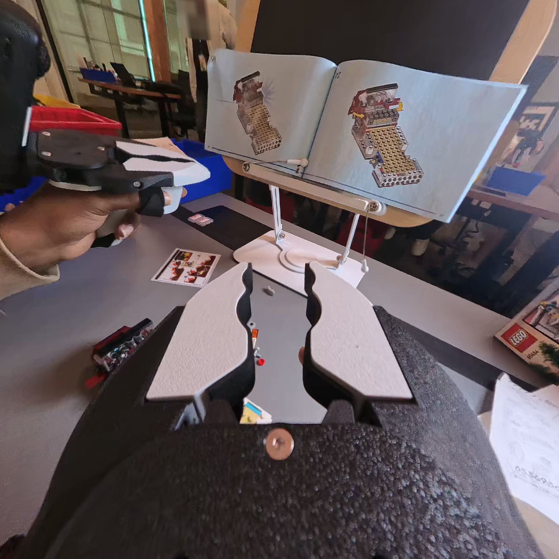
Question: Give me the depth of the white stand at column 302, row 254. Reply in plain English.
Answer: About 45.8 cm.

Question: Give me the depth of the instruction booklet at column 348, row 120. Reply in plain English.
Answer: About 26.7 cm.

Question: Give me the depth of pixel column 296, row 253. Reply in plain English.
Answer: About 45.7 cm.

Question: Give me the depth of pixel column 155, row 459. Reply in plain English.
Answer: About 4.7 cm.

Question: Give me the depth of pixel column 28, row 435. Reply in plain English.
Answer: About 19.5 cm.

Question: Give me the depth of pixel column 160, row 22. Reply in plain English.
Answer: About 324.0 cm.

Question: Find the distance between pixel column 505, row 159 and the camera. Reply in plain English.
Answer: The depth is 148.4 cm.

